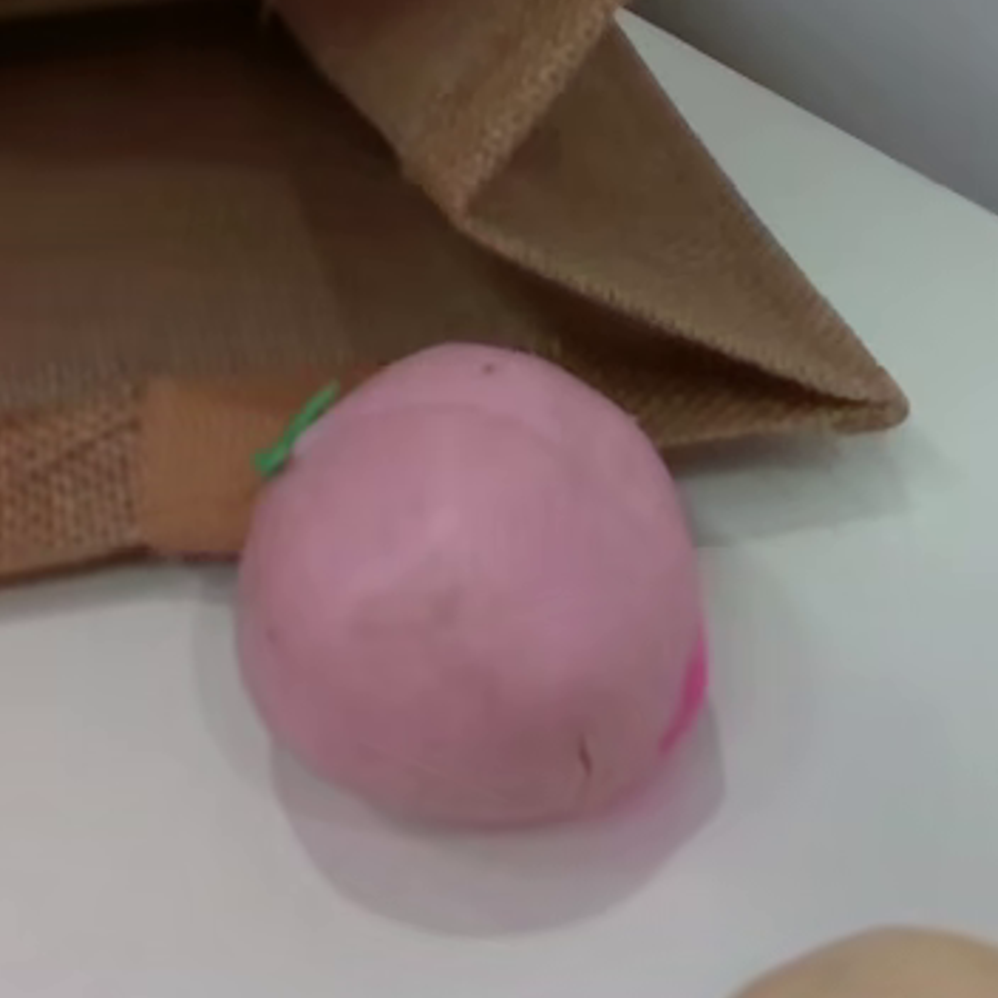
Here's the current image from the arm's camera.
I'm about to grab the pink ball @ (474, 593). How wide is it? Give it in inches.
Around 2.4in across.
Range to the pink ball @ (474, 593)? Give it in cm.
It's roughly 20.9cm from the lens.
